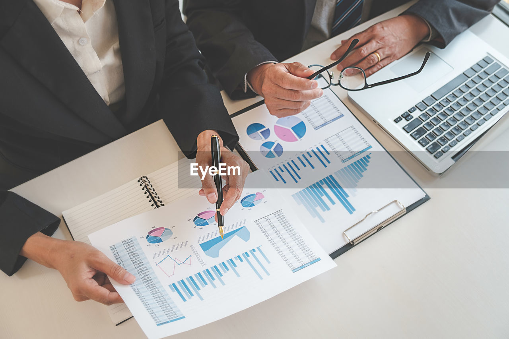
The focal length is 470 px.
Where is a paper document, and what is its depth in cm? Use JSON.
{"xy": [327, 167], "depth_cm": 67.1}
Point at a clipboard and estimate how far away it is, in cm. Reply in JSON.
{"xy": [372, 213], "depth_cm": 64.0}
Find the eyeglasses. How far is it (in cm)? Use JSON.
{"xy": [354, 73], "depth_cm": 74.7}
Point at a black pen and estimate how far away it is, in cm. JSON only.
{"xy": [217, 179], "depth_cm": 60.0}
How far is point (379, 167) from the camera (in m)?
0.673
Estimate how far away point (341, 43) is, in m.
0.778
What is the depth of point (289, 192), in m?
0.648
